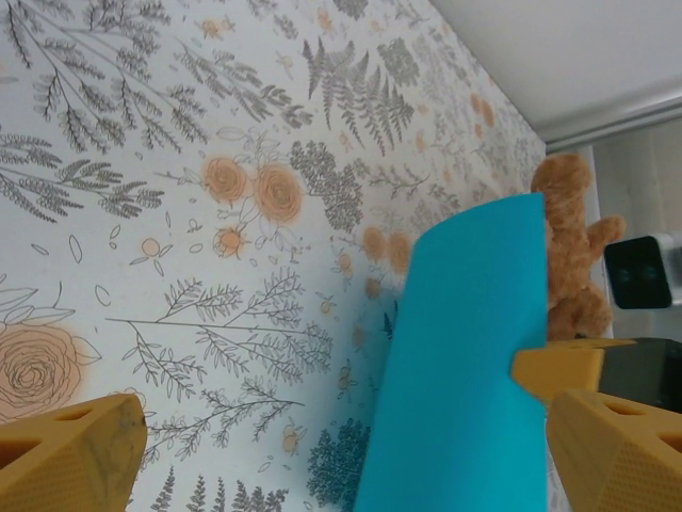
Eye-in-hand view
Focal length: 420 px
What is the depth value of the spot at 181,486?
around 21.5 cm
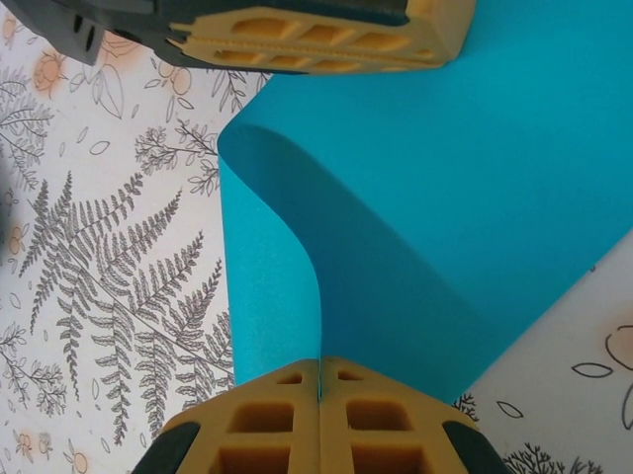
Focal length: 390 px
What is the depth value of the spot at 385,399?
around 7.2 cm
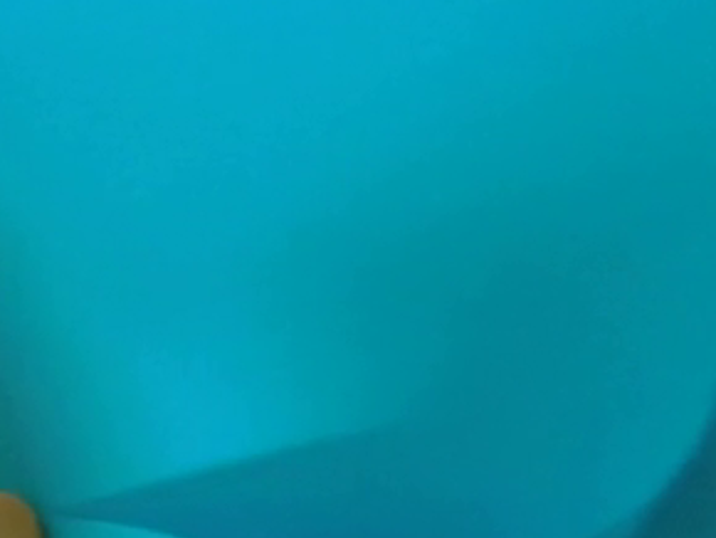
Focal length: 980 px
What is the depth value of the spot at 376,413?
around 8.8 cm
